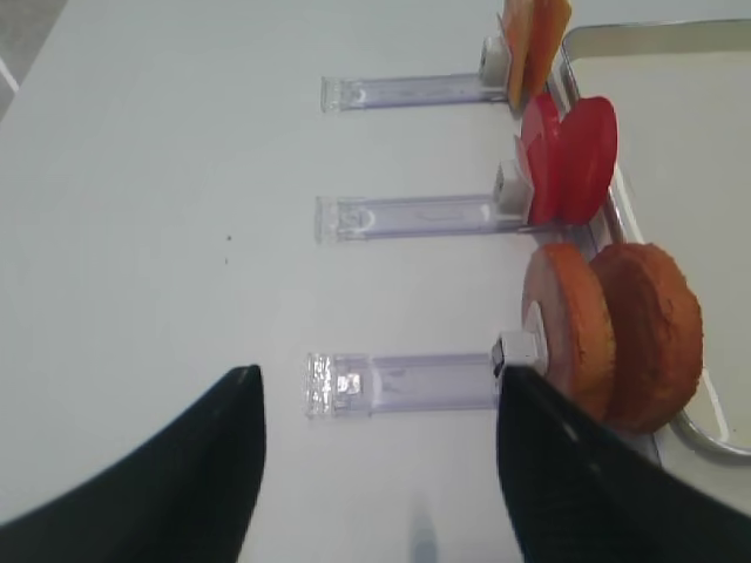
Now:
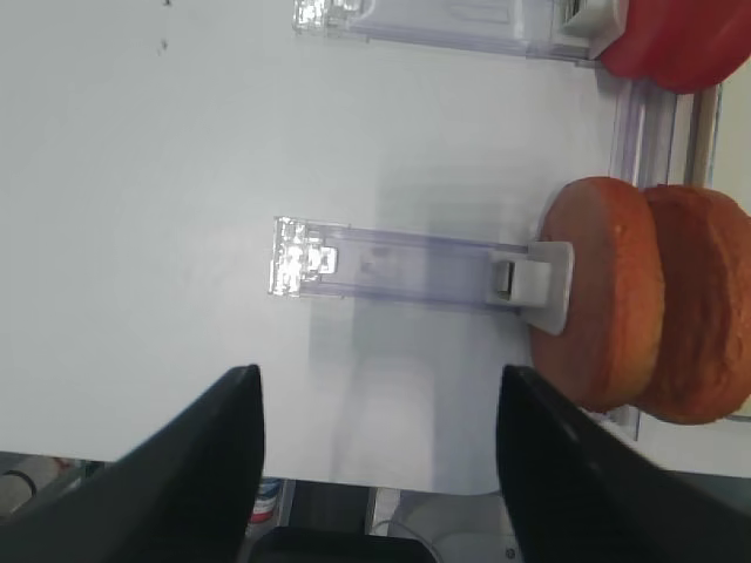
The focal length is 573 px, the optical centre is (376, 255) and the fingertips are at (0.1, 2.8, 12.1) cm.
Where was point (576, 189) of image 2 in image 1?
[534, 260]
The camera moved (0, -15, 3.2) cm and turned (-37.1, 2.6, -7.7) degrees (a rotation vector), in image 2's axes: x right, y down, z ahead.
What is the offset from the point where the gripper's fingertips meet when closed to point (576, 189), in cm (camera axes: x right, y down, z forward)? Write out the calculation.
Same point in image 1: (534, 260)
Lens distortion: small
Without the rotation = (534, 260) rotated by (37.1, -2.6, 7.7) degrees = (565, -138)
Disparity in y = -138 − 189 = -327 px
Pixels from centre = -138 − 255 = -393 px
Depth = (focal length × move down − pixels from centre × move ahead) ÷ disparity = (573 × (-15) − (-393) × 3.2) ÷ (-327) = (-8595 − (-1257.6)) ÷ (-327) = -7337.4 ÷ (-327) = 22.4 cm
Right of the camera = (x − centre x) × depth ÷ focal length = (576 − 376) × 22.4 ÷ 573 = 7.8 cm
Down from the camera = (y − centre y) × depth ÷ focal length = (189 − 255) × 22.4 ÷ 573 = -2.6 cm
Offset = (right, down, depth) − fingertips = (7.8, -2.6, 22.4) − (0.1, 2.8, 12.1) = (7.7, -5.4, 10.3) cm
Between the fingers? no
